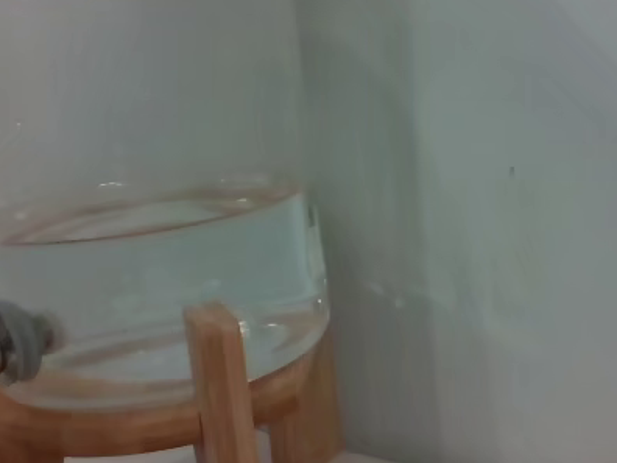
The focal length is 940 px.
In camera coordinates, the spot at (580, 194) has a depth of 42 centimetres.
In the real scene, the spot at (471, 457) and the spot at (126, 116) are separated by 27 centimetres, point to point.
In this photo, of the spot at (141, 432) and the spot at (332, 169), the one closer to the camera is the spot at (141, 432).
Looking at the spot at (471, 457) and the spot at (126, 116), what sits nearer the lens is the spot at (126, 116).
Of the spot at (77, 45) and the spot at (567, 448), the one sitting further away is the spot at (567, 448).
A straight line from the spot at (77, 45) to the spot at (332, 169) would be 19 centimetres long.
